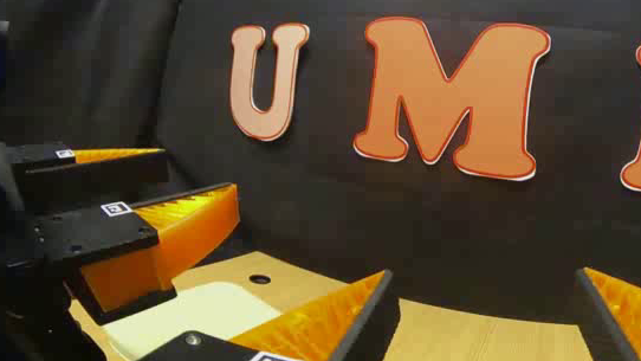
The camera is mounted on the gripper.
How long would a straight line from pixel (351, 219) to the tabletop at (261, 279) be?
31.5 centimeters
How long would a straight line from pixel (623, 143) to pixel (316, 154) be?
61.9 centimeters
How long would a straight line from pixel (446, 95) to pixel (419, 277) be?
44.3 centimeters
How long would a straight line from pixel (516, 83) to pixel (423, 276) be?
49.3 centimeters
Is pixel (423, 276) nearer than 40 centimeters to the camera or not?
No
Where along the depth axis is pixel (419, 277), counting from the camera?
78.8 centimeters
